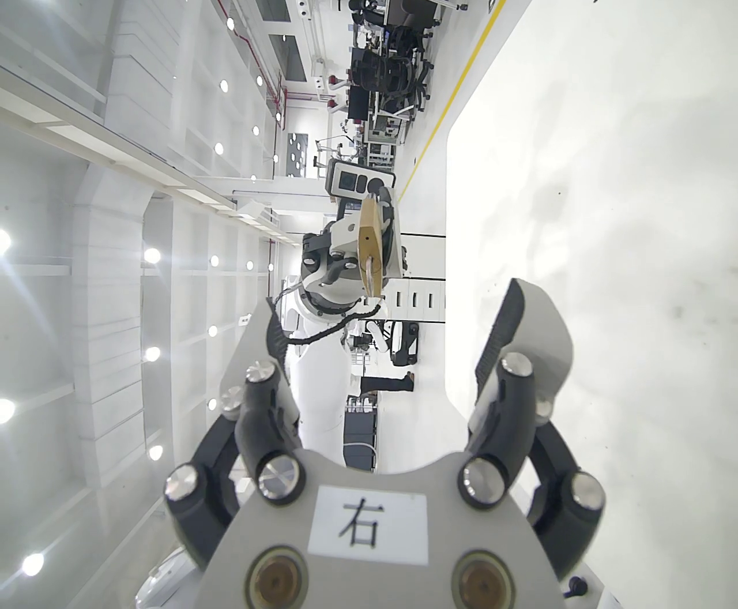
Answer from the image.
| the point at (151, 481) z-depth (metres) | 3.51 |
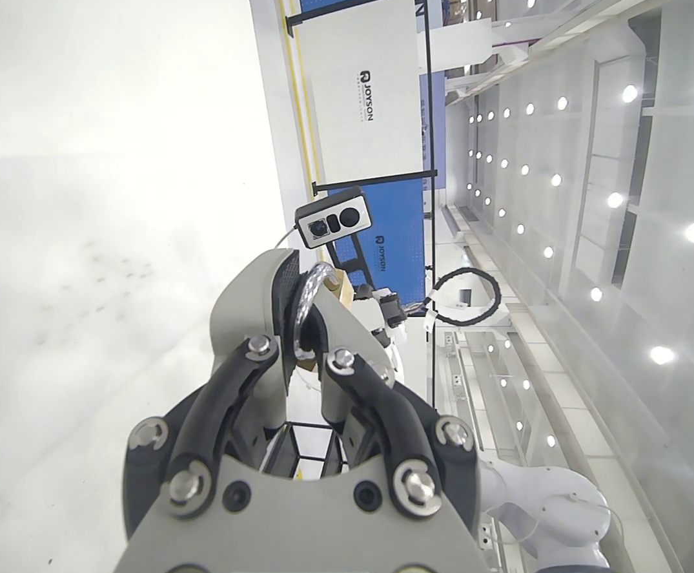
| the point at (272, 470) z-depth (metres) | 1.94 |
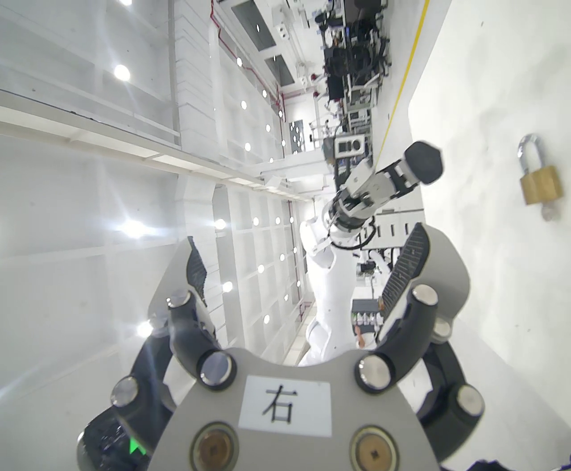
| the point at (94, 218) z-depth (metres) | 2.89 |
